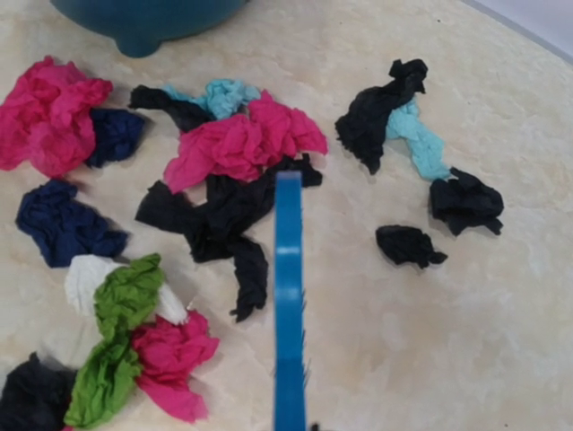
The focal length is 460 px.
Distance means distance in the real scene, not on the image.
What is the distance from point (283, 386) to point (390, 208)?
23.4 centimetres

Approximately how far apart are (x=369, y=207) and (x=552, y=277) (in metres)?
0.161

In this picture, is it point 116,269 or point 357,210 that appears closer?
point 116,269

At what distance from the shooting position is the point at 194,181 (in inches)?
11.57

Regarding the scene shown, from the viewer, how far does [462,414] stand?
0.277 metres

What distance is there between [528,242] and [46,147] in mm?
358

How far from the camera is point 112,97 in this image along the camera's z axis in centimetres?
33.4

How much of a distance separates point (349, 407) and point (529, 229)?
0.207 metres

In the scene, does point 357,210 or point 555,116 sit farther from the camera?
point 555,116

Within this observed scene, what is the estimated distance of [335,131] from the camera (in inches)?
13.89

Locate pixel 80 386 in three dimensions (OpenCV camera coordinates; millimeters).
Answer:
(-110, 92, 224)

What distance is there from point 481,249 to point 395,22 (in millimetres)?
235

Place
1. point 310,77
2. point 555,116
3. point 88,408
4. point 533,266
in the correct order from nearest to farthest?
point 88,408, point 533,266, point 310,77, point 555,116

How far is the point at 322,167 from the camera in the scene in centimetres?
33.8

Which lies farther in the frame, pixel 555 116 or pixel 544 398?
pixel 555 116

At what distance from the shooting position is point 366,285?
0.305 m

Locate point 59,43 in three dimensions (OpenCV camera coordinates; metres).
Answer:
(-0.192, -0.145, 0.349)

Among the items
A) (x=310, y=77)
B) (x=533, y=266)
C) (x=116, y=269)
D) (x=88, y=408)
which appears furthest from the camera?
(x=310, y=77)

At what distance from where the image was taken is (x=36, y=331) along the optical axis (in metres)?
0.256

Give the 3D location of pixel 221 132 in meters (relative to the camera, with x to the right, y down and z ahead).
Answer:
(-0.043, -0.055, 0.299)

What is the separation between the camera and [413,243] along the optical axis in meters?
0.309

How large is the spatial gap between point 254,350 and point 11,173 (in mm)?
210

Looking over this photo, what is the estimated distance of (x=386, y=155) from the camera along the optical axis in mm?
352
